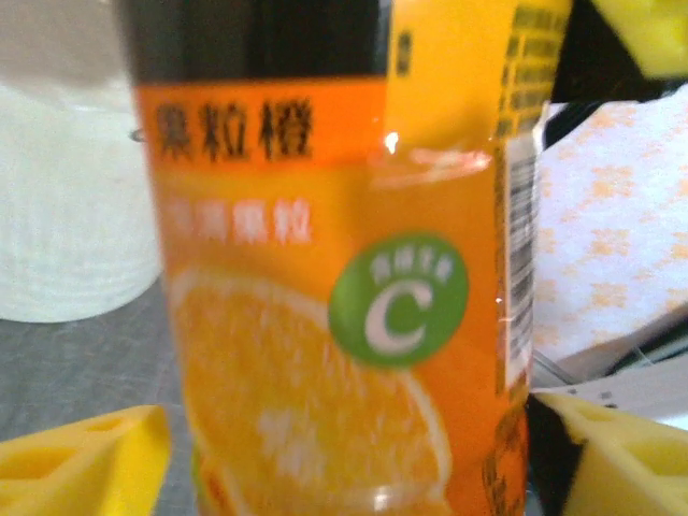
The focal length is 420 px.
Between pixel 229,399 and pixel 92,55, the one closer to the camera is pixel 229,399.
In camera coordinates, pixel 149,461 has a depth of 86 millimeters.
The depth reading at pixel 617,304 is 652 millimeters.
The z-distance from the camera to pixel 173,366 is 401 millimeters.
